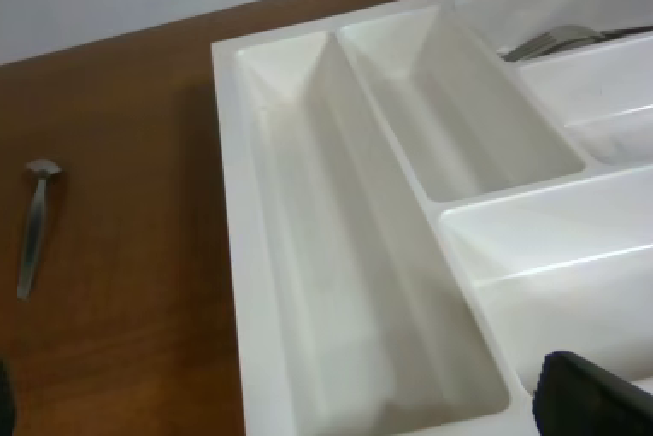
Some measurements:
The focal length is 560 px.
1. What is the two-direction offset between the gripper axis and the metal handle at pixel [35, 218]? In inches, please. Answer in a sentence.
Move 6.6 inches left and 4.4 inches down.
